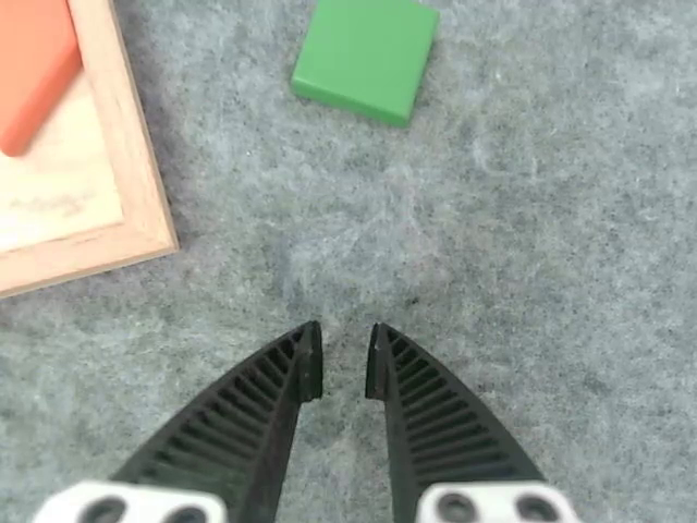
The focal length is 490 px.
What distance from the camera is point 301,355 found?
113 millimetres

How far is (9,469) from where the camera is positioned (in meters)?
0.128

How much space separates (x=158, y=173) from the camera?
139 millimetres

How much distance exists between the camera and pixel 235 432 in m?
0.088

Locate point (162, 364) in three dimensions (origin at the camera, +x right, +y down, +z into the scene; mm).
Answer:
(-54, 28, 137)

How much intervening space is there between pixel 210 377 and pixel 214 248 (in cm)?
3.6

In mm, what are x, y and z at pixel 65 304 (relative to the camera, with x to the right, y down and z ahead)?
(-80, 12, 134)

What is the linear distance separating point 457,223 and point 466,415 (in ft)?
0.232

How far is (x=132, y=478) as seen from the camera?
0.247 ft

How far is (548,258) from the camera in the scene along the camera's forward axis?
6.21 inches

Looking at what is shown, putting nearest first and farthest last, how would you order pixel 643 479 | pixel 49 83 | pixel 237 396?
pixel 237 396
pixel 49 83
pixel 643 479

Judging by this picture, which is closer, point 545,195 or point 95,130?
point 95,130

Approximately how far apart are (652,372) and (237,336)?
0.436 ft

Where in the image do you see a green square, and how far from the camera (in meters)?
(367, 56), 0.143 meters

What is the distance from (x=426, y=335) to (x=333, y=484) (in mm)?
50

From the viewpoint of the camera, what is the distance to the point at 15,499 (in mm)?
127

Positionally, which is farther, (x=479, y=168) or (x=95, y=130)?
(x=479, y=168)

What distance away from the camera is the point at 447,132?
15.6 centimetres
